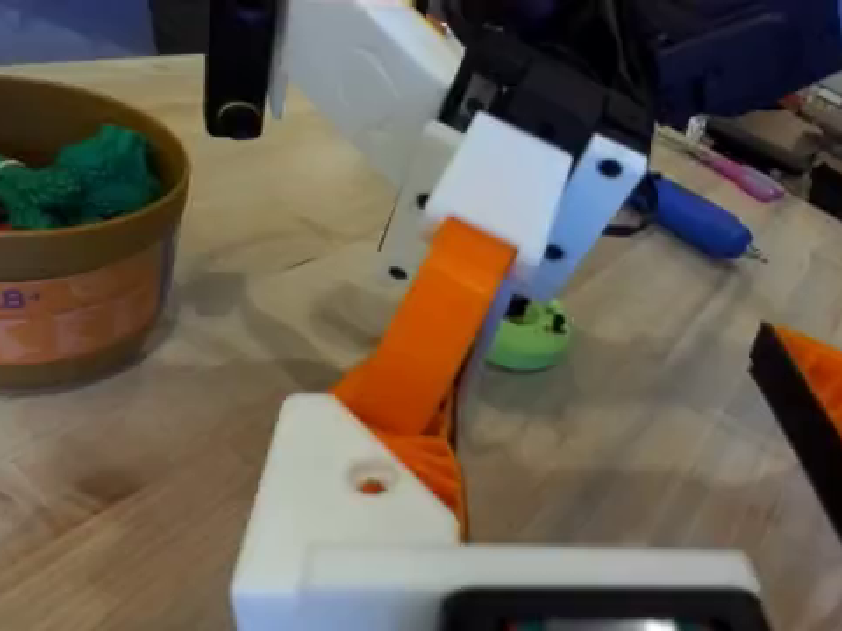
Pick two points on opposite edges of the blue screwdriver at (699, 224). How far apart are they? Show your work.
Real span ≈ 4.6 cm
Opposite edges: (687, 243), (714, 204)
Apparent span = √((714 − 687)² + (243 − 204)²) = 47 px
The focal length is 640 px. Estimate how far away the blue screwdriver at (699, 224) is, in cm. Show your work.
Depth = focal length × real span ÷ apparent span = 640 × 4.6 ÷ 47 = 62.6 cm
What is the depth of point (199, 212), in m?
0.443
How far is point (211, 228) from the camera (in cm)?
43.5
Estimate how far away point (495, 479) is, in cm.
34.7
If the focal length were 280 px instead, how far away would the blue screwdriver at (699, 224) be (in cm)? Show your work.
Depth = focal length × real span ÷ apparent span = 280 × 4.6 ÷ 47 = 27.4 cm
